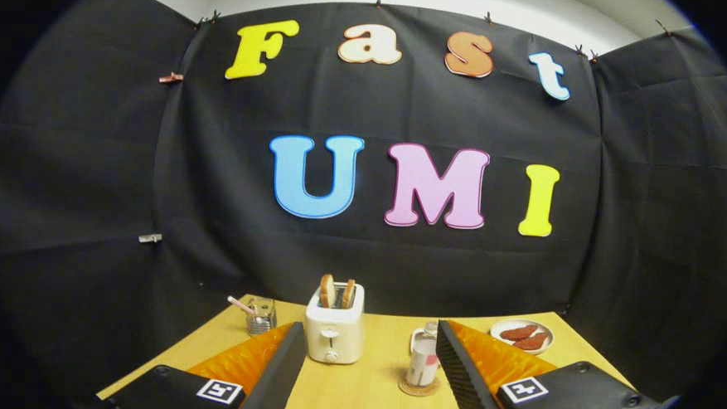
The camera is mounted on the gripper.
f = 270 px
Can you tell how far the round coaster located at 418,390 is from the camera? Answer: Around 427 millimeters.
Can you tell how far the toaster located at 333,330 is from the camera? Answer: Around 507 millimeters.
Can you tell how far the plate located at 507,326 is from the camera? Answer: Around 670 millimeters.
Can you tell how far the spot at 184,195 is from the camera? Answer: Around 901 millimeters.
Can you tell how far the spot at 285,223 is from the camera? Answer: Around 905 millimeters.
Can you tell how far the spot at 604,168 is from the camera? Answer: Around 836 millimeters.
